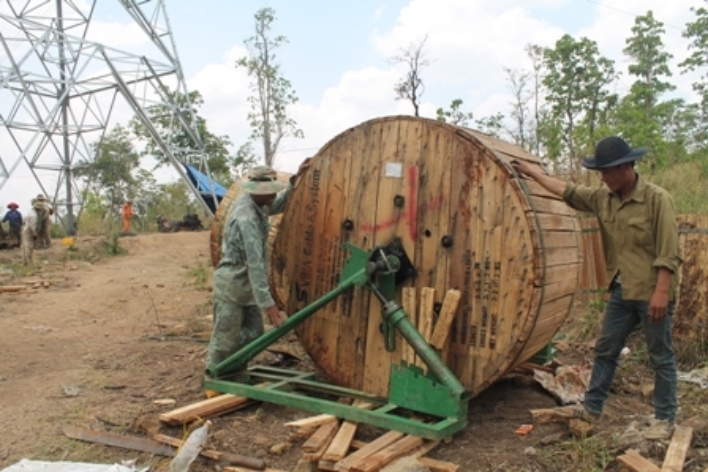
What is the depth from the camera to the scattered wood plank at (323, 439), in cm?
395.3
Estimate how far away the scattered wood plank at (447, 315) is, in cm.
419.1
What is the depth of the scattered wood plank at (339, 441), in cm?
390.0
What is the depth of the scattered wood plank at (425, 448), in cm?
387.2
